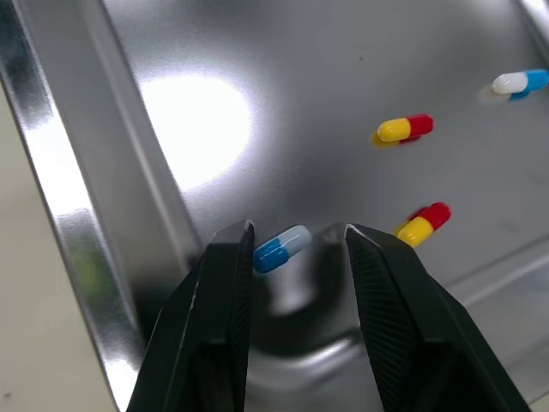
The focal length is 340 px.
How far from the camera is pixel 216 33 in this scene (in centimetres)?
11.5

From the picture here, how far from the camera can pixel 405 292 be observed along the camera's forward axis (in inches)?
2.52

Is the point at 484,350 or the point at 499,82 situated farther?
the point at 499,82

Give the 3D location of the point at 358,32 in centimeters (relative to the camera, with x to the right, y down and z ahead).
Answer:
(3.1, -6.7, 12.3)

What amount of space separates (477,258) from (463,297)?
1.5cm

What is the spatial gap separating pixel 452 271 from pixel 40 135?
128 millimetres

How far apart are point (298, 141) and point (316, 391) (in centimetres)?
7.7

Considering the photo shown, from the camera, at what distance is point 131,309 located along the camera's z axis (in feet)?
0.254

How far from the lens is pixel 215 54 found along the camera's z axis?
0.373 feet

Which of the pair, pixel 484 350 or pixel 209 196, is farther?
pixel 209 196

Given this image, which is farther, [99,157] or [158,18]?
[158,18]

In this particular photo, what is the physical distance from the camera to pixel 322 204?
0.109 metres

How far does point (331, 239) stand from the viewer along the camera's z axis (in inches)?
4.25

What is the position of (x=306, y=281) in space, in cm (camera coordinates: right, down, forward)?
(1.0, 2.2, 10.4)

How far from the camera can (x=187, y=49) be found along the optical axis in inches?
4.44

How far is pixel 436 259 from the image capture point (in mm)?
111

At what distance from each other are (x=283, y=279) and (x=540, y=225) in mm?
96

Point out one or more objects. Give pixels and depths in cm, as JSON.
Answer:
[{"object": "blue-white capsule", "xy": [282, 247], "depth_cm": 10.4}]
